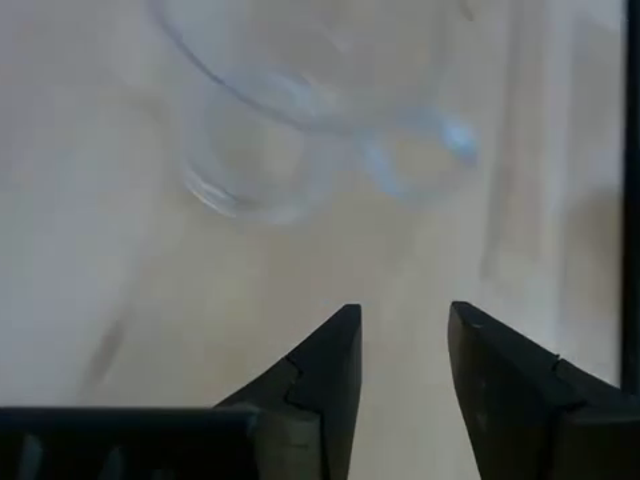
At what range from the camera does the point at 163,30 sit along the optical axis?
0.181 meters

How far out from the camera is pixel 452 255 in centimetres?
19.8

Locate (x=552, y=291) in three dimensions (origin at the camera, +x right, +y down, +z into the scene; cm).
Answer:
(12.0, 2.6, 21.2)

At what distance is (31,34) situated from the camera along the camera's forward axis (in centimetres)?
16.5

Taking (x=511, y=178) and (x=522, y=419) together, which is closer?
(x=522, y=419)

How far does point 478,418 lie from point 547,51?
0.836 ft

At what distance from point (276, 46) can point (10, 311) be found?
144 millimetres

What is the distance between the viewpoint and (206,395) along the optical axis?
15.4 cm

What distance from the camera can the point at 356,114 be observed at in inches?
7.87

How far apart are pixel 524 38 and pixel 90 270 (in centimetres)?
25.9

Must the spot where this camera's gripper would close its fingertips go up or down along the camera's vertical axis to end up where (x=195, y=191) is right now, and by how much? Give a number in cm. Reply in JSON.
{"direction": "up", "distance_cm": 3.9}

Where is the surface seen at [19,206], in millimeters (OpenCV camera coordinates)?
(-99, -11, 151)

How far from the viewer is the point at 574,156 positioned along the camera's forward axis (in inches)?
9.41

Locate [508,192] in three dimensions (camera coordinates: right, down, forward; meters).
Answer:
(0.099, -0.025, 0.217)

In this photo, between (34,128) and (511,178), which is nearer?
(34,128)

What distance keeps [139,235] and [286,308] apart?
59 millimetres

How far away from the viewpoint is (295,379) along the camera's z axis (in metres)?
0.066

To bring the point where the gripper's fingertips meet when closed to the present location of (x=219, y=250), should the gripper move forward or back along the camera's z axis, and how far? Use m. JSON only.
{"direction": "forward", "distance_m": 0.059}

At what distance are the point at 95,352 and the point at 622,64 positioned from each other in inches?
13.59

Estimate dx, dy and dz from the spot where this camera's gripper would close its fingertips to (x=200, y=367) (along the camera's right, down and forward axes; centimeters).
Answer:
(-6.2, 2.5, 4.8)

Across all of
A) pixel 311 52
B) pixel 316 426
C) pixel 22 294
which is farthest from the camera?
pixel 311 52

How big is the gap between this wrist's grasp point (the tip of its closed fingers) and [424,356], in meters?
0.085

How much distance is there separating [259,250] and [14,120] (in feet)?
0.309

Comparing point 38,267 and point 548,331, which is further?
point 548,331

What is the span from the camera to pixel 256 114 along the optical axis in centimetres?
18.5

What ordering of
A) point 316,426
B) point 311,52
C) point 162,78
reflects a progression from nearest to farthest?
point 316,426 < point 162,78 < point 311,52

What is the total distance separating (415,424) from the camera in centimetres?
17.6
